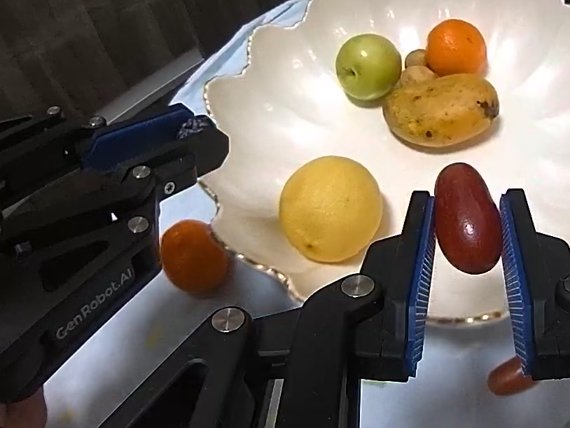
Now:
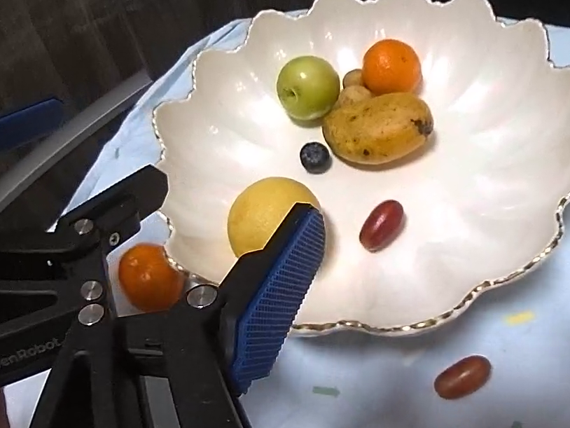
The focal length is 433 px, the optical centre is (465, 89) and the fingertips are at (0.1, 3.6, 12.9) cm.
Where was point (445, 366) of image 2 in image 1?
[499, 362]
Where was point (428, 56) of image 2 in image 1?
[493, 38]
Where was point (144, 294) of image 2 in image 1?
[185, 271]
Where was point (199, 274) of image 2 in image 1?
[248, 254]
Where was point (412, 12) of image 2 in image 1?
out of view
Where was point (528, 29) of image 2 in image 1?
out of view
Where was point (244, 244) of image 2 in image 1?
[297, 223]
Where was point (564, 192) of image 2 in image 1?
out of view
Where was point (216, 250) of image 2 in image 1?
[266, 228]
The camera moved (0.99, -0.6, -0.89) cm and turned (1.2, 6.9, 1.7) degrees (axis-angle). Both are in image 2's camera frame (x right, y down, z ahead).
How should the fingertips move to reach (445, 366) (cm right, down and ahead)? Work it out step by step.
Same point in image 1: (499, 362)
Lens distortion: too large to triangulate
Depth by eye ≈ 19.2 cm
Right of the camera ≈ -1.0 cm
Down from the camera ≈ 14.4 cm
From the fingertips = (right, down, depth) − fingertips = (-1.0, 14.4, 19.2) − (0.1, 3.6, 12.9) = (-1.1, 10.8, 6.3) cm
Between the fingers? no
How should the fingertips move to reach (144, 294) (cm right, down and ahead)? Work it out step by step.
Same point in image 1: (185, 271)
Lens distortion: too large to triangulate
Depth by eye ≈ 17.9 cm
Right of the camera ≈ -18.7 cm
Down from the camera ≈ 11.9 cm
From the fingertips = (right, down, depth) − fingertips = (-18.7, 11.9, 17.9) − (0.1, 3.6, 12.9) = (-18.8, 8.3, 5.0) cm
Between the fingers? no
